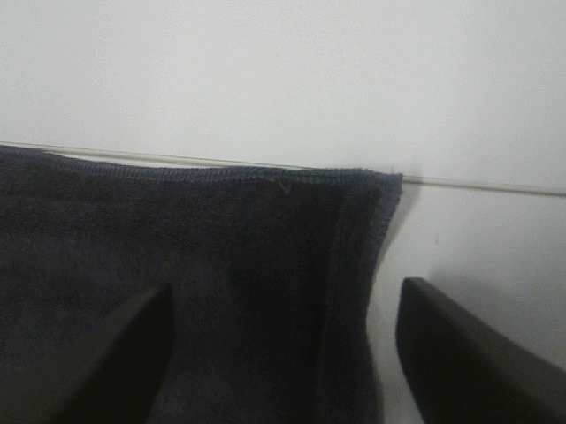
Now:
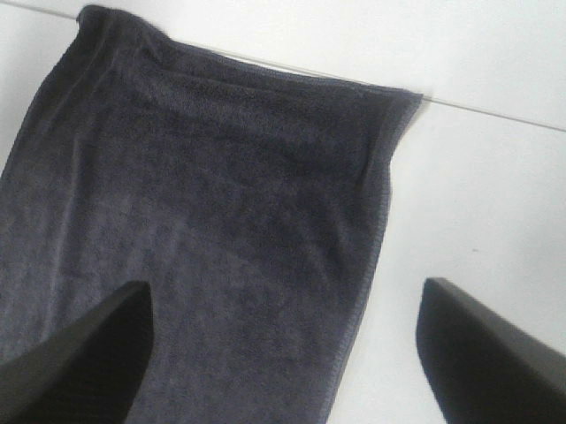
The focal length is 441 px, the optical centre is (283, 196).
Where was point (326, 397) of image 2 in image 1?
out of view
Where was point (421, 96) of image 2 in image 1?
[399, 179]
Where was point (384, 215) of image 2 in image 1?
out of view
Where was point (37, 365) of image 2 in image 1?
on the gripper
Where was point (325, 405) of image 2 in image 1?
out of view
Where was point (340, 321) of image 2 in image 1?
out of view
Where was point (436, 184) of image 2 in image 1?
hidden
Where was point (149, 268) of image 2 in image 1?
out of view
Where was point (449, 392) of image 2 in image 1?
on the gripper
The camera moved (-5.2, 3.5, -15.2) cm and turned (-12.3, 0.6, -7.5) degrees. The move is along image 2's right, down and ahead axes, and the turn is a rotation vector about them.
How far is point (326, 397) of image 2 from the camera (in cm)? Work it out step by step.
Match in image 1: out of view, so can't triangulate
Estimated depth ≈ 28.6 cm
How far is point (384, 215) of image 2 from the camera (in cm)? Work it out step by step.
Match in image 1: out of view, so can't triangulate
Estimated depth ≈ 29.8 cm
